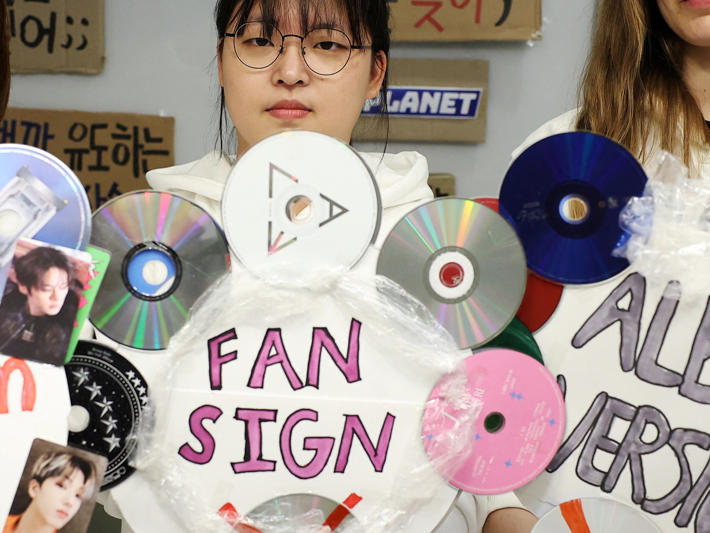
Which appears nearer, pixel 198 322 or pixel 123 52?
pixel 198 322

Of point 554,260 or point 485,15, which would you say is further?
point 485,15

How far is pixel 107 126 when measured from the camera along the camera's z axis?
1.57 meters

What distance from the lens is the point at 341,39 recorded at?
0.89 meters

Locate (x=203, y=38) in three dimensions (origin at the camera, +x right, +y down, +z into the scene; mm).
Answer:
(-266, -397, 1564)

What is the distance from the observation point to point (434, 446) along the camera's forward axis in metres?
0.68

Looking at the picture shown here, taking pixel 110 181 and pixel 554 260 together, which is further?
pixel 110 181

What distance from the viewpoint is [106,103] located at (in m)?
1.57

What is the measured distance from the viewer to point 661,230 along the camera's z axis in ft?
2.27

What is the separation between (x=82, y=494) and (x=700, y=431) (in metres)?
0.46

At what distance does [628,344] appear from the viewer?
702 mm

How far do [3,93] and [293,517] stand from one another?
606 millimetres

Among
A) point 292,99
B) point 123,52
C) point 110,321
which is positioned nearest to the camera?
point 110,321

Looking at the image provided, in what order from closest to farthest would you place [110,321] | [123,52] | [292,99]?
[110,321] → [292,99] → [123,52]

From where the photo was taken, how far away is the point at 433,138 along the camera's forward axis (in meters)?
1.61

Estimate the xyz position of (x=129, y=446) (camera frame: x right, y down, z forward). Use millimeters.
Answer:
(-166, 132, 659)

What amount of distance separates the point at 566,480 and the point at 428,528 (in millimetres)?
113

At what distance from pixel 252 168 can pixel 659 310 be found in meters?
0.32

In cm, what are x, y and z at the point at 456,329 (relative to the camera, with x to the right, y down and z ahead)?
(7, 5, 69)

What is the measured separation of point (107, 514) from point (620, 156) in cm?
104

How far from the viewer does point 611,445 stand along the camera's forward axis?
0.71 meters

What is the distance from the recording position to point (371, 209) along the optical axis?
0.67 m

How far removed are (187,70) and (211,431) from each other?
104cm
